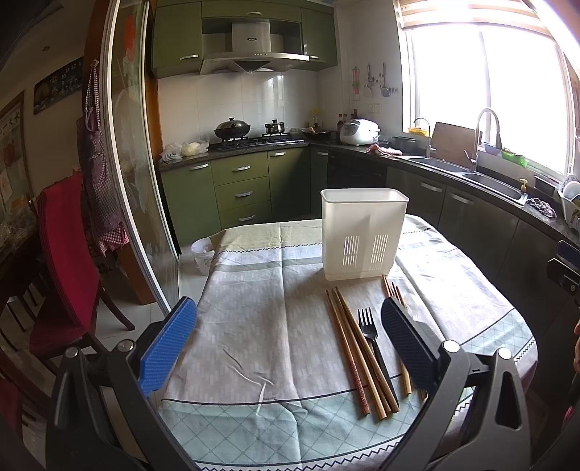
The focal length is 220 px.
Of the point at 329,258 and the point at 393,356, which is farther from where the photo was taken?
the point at 329,258

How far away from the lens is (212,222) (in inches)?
71.23

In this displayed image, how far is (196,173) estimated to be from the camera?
1.554m

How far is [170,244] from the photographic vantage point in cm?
150.5

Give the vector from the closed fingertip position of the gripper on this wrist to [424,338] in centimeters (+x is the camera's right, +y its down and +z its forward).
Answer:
(5.5, 0.5, -6.0)

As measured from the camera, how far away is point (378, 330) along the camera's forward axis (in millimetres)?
297

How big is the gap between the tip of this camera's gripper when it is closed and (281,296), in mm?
256

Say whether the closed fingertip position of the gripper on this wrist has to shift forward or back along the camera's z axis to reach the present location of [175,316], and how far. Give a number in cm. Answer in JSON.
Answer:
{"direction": "back", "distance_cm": 4.0}

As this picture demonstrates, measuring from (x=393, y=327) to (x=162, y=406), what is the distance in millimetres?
292

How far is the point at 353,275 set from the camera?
0.400 meters

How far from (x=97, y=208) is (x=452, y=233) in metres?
1.734

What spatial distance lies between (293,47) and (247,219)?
179.8cm

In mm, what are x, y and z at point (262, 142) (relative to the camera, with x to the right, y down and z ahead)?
(-215, -816, 1800)

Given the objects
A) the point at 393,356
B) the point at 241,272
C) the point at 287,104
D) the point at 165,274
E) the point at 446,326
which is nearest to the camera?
the point at 393,356

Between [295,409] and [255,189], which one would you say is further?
[255,189]

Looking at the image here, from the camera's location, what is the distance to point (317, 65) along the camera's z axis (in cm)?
179.7

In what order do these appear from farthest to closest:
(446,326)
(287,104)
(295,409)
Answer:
1. (287,104)
2. (446,326)
3. (295,409)

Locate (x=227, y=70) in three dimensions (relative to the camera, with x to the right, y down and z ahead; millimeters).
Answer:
(-583, -1624, 1660)

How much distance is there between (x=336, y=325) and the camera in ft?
1.037

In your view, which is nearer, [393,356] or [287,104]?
[393,356]

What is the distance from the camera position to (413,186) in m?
1.027

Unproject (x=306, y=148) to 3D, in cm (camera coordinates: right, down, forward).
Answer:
(16.2, -78.4, 184.3)

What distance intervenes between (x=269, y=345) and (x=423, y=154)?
166.6 centimetres

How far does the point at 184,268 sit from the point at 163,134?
4.198ft

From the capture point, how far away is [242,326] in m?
0.322

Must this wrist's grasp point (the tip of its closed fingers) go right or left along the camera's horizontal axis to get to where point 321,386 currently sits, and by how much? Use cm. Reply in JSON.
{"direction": "right", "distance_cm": 4.2}

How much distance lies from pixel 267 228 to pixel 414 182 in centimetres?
87.0
